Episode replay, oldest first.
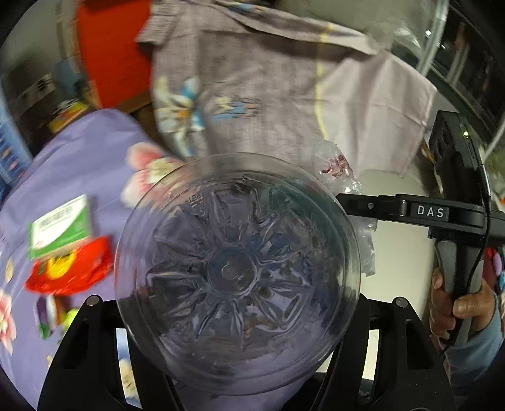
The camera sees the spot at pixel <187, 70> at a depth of 37 centimeters.
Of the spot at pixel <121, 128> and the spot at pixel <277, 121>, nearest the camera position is the spot at pixel <121, 128>.
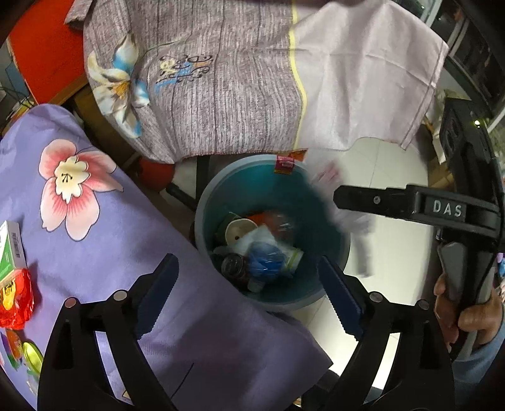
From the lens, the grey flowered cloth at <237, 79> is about 29 centimeters away.
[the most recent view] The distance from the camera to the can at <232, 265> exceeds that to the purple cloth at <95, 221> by 16 centimeters.
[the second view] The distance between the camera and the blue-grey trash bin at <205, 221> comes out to 26 centimeters.
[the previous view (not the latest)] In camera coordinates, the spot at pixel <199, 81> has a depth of 43 centimeters.
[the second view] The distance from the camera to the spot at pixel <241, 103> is 30 centimeters.
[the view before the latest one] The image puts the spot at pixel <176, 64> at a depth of 36 centimeters.
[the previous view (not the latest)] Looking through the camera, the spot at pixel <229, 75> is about 49 centimeters away.
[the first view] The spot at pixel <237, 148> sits 42 centimeters from the camera.
